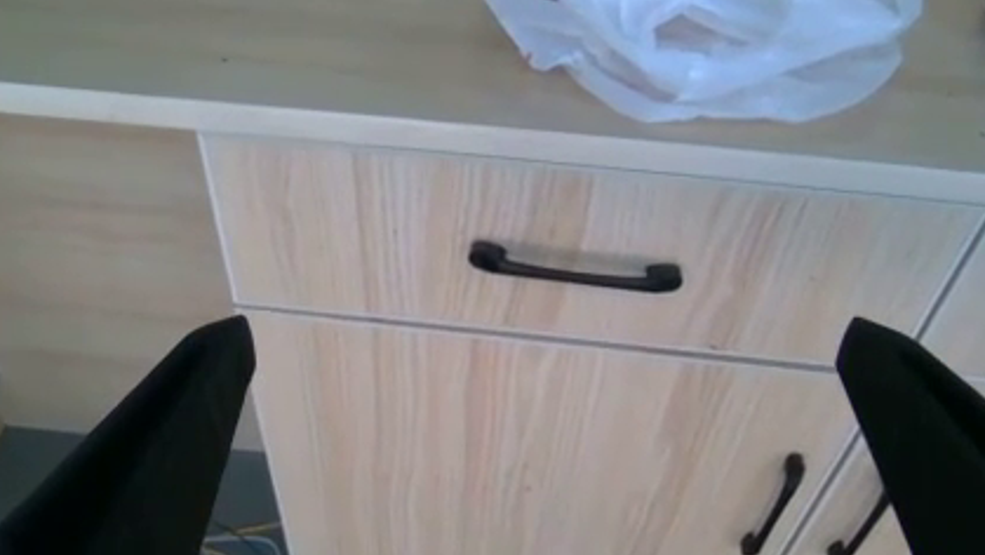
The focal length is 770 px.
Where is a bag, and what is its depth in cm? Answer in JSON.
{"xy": [739, 27], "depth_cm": 38.0}
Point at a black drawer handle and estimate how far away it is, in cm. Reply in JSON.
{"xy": [842, 549], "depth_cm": 63.4}
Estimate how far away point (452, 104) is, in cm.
42.1
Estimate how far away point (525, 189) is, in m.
0.432
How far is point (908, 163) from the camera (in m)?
0.404
